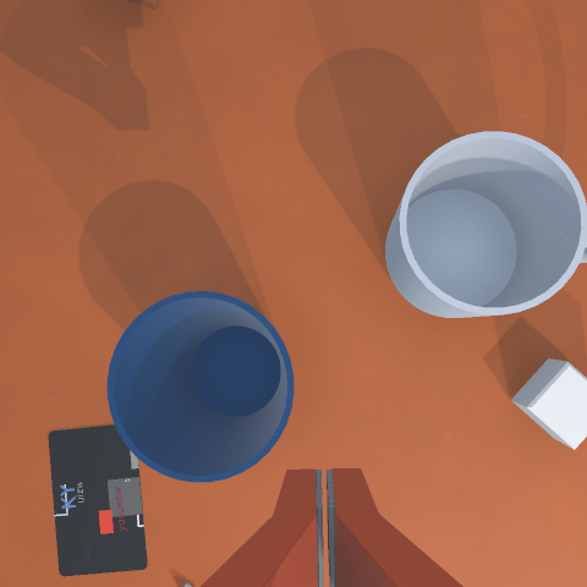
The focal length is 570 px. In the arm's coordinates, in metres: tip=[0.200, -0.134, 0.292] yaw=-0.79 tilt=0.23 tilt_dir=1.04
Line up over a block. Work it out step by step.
Block: pixel (563, 402)
Where the gripper would land: (338, 398)
Error right in the picture ~ 0.116 m
Error up in the picture ~ 0.001 m
Picture right, in the arm's axes = (cos(yaw), sin(yaw)) = (cos(-0.79), sin(-0.79)) = (0.704, -0.710)
Picture up, in the arm's axes = (-sin(yaw), cos(yaw)) = (0.710, 0.704)
Move = error right * picture right + error up * picture up = 0.116 * (0.704, -0.710) + 0.001 * (0.710, 0.704) = (0.082, -0.082) m
New position = tip + move = (0.200, -0.134) + (0.082, -0.082) = (0.282, -0.216) m
Length of the move = sqrt(0.082**2 + (-0.082)**2) = 0.116 m
Already lined up (within 0.02 m)? 0.116 >= 0.02, so no
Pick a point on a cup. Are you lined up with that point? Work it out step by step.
Cup: pixel (201, 387)
Where the gripper would land: (338, 398)
Error right in the picture ~ -0.081 m
Error up in the picture ~ 0.007 m
Picture right, in the arm's axes = (cos(yaw), sin(yaw)) = (cos(-0.79), sin(-0.79)) = (0.704, -0.710)
Picture up, in the arm's axes = (-sin(yaw), cos(yaw)) = (0.710, 0.704)
Move = error right * picture right + error up * picture up = -0.081 * (0.704, -0.710) + 0.007 * (0.710, 0.704) = (-0.052, 0.062) m
New position = tip + move = (0.200, -0.134) + (-0.052, 0.062) = (0.148, -0.072) m
Length of the move = sqrt((-0.052)**2 + 0.062**2) = 0.081 m
Lined up (within 0.02 m)? 0.081 >= 0.02, so no
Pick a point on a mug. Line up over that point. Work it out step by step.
Mug: pixel (493, 229)
Where the gripper would land: (338, 398)
Error right in the picture ~ 0.091 m
Error up in the picture ~ 0.097 m
Picture right, in the arm's axes = (cos(yaw), sin(yaw)) = (cos(-0.79), sin(-0.79)) = (0.704, -0.710)
Picture up, in the arm's axes = (-sin(yaw), cos(yaw)) = (0.710, 0.704)
Move = error right * picture right + error up * picture up = 0.091 * (0.704, -0.710) + 0.097 * (0.710, 0.704) = (0.133, 0.004) m
New position = tip + move = (0.200, -0.134) + (0.133, 0.004) = (0.333, -0.130) m
Length of the move = sqrt(0.133**2 + 0.004**2) = 0.133 m
Already lined up (within 0.02 m)? 0.133 >= 0.02, so no
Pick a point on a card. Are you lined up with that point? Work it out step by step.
Card: pixel (97, 502)
Where the gripper would land: (338, 398)
Error right in the picture ~ -0.145 m
Error up in the picture ~ -0.060 m
Picture right, in the arm's axes = (cos(yaw), sin(yaw)) = (cos(-0.79), sin(-0.79)) = (0.704, -0.710)
Picture up, in the arm's axes = (-sin(yaw), cos(yaw)) = (0.710, 0.704)
Move = error right * picture right + error up * picture up = -0.145 * (0.704, -0.710) + (-0.060) * (0.710, 0.704) = (-0.145, 0.061) m
New position = tip + move = (0.200, -0.134) + (-0.145, 0.061) = (0.055, -0.073) m
Length of the move = sqrt((-0.145)**2 + 0.061**2) = 0.157 m
Lined up (within 0.02 m)? 0.157 >= 0.02, so no
